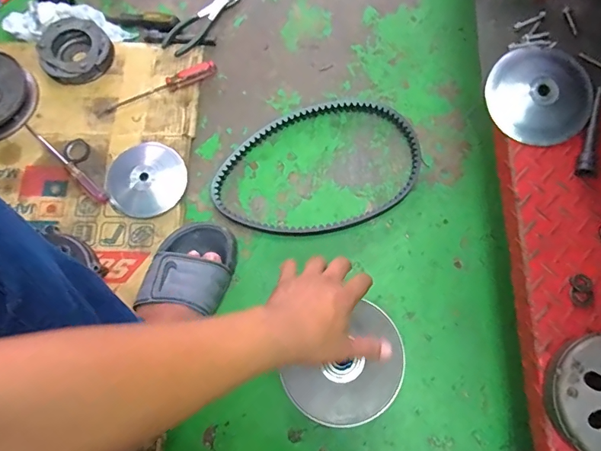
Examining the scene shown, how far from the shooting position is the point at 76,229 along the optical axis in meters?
0.675

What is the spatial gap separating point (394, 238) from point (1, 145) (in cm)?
64.7

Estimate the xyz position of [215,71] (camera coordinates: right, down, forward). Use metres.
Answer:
(-0.143, -0.259, 0.732)

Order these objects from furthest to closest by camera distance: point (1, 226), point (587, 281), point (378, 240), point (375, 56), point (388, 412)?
point (375, 56)
point (378, 240)
point (388, 412)
point (587, 281)
point (1, 226)

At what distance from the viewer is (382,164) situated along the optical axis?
2.255ft

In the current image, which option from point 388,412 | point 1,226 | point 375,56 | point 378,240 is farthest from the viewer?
point 375,56

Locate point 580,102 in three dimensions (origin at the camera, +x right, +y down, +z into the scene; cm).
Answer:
(35.3, -15.5, 51.4)

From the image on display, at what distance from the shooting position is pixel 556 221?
0.501 metres

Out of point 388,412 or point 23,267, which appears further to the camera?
point 388,412

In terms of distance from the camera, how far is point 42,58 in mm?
730

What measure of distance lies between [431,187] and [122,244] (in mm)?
488

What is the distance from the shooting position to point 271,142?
709 mm

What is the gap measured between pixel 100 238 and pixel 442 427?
0.569 meters

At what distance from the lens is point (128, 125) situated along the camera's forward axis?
0.716m

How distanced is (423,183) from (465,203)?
72 mm

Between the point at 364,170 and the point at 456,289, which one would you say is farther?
the point at 364,170

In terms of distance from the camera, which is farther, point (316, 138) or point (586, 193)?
point (316, 138)

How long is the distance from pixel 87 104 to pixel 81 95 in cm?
2.1

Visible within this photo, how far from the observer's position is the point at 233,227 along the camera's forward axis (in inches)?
26.68

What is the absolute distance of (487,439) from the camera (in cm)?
57.4

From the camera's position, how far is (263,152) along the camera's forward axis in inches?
27.87

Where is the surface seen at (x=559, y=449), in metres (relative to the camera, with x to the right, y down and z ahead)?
(0.274, 0.237, 0.434)

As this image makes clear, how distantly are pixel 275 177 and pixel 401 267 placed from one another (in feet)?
0.808
